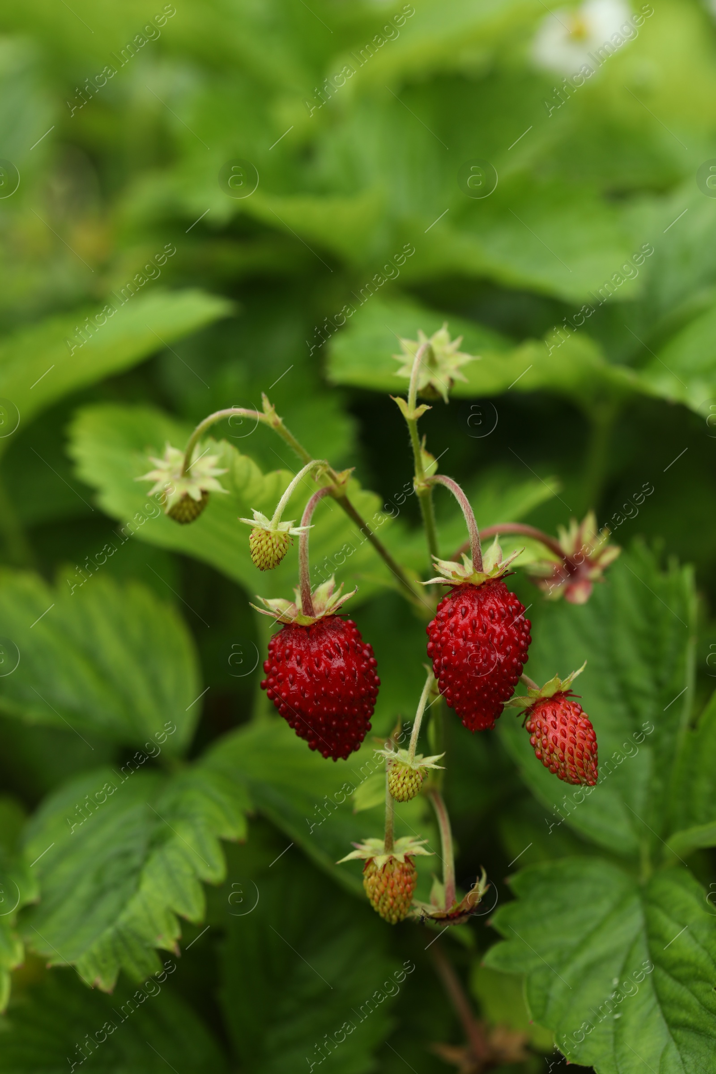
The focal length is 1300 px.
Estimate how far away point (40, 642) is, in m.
0.192
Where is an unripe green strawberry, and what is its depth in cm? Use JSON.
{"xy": [389, 887], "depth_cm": 13.3}
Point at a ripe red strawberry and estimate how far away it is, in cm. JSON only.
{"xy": [479, 650], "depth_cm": 12.8}
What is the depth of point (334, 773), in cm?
17.2
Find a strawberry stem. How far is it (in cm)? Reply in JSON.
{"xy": [304, 457], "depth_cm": 13.8}
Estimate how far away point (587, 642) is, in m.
0.174
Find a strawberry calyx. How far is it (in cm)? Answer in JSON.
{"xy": [295, 607], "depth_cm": 13.5}
